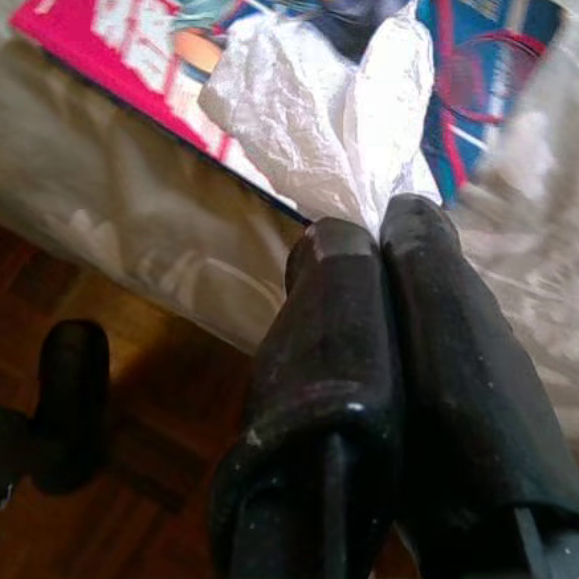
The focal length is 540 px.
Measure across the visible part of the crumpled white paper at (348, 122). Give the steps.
Actual size: about 4.1 cm
Edge pixels: (230, 134), (424, 115)
Apparent size = sqrt((424 - 230)^2 + (134 - 115)^2) = 195 px
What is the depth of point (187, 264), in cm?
25.7
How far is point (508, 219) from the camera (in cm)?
23.7
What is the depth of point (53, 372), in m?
0.631
